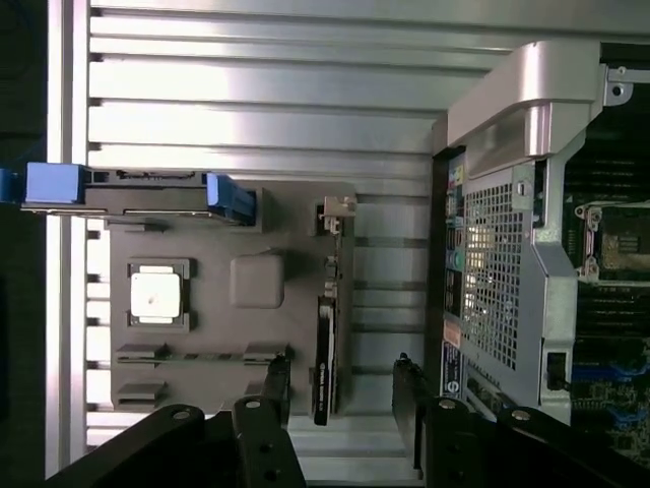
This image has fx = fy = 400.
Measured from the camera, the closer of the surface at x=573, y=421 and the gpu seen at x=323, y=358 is the gpu seen at x=323, y=358.
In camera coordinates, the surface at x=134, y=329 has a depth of 13.7 in.
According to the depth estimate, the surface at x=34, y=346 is 52.5 in from the camera.
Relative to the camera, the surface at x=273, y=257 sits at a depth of 8.8 in.
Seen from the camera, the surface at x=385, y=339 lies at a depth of 14.7 in.
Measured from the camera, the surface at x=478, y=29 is 14.4 in away.
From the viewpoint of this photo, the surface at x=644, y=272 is 14.0 in away.
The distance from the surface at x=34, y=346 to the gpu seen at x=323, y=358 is 57.2 in.
